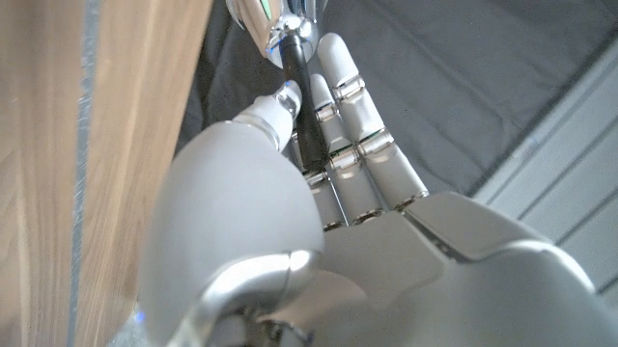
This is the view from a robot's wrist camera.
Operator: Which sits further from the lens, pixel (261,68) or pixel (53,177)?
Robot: pixel (261,68)
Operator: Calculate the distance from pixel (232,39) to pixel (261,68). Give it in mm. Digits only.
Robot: 92
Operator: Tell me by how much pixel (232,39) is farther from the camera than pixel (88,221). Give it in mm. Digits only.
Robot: 98
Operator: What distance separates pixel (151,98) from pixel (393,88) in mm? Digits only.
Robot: 544
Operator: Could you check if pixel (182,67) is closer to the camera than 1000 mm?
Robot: yes
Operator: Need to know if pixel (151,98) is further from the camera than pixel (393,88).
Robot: no
